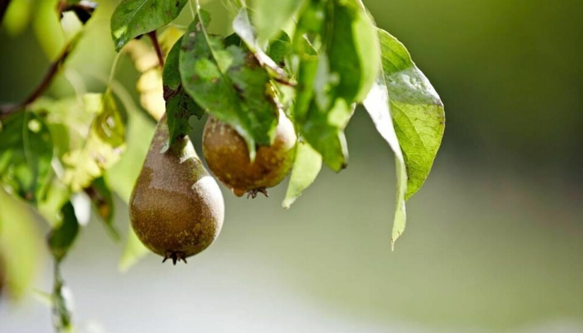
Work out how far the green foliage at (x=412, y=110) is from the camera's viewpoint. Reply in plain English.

Around 27.1 inches.

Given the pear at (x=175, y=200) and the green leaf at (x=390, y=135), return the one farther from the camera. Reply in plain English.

That would be the pear.

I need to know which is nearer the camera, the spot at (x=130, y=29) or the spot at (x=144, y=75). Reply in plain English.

The spot at (x=130, y=29), I think.

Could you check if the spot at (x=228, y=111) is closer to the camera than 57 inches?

Yes

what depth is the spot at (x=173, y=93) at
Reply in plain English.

It's roughly 26.3 inches from the lens.

